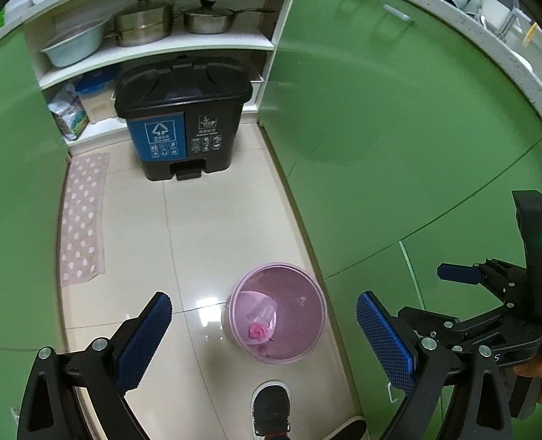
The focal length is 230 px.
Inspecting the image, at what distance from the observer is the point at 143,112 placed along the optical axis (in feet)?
1.622

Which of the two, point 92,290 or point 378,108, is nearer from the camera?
point 378,108

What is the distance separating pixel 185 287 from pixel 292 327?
13.83 inches

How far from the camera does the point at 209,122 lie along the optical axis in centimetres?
62.9

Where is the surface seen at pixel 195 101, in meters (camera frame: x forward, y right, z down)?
(0.532, -0.199, -0.321)

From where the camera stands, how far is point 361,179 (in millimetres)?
487

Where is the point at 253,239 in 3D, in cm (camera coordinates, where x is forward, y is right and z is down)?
(78.8, -6.2, 6.7)

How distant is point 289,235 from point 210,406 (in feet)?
2.129

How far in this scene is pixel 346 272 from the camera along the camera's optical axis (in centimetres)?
59.8

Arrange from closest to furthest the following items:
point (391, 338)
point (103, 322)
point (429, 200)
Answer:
point (391, 338)
point (429, 200)
point (103, 322)

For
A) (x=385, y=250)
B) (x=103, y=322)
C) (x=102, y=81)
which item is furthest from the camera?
(x=102, y=81)

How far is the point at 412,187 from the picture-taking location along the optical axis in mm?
358

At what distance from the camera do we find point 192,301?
64.8 cm

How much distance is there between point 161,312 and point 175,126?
0.636 metres

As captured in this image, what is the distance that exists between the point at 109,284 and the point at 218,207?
47.3 centimetres

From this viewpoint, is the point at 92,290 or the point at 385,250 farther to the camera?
the point at 92,290

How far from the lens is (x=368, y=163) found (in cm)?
45.4

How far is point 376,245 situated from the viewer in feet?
1.557

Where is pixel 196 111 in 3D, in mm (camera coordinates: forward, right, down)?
(567, -205, -307)

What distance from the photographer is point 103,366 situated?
0.047m

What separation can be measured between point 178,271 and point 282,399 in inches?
20.59

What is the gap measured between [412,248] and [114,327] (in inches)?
32.71

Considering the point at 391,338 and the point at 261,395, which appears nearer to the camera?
the point at 391,338
